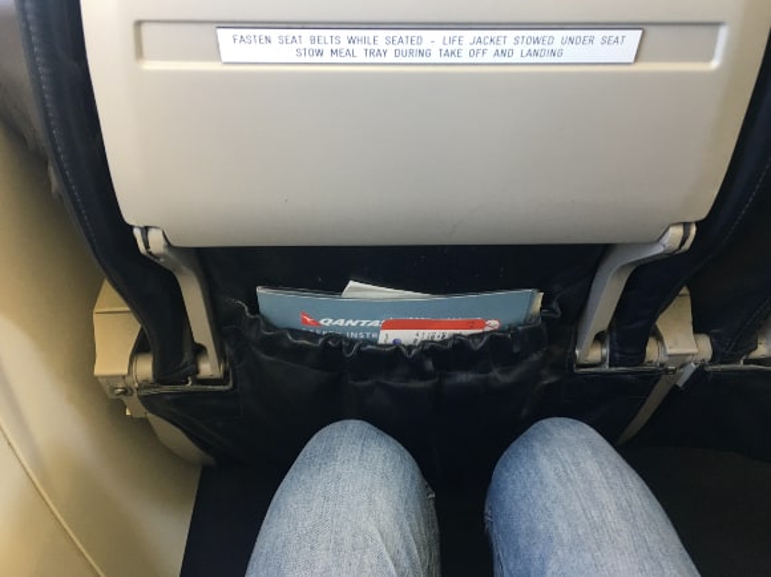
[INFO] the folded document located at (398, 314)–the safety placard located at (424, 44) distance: 25.5 cm.
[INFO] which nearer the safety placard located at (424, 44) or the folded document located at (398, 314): The safety placard.
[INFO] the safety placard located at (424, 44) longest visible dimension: 25.2 cm.
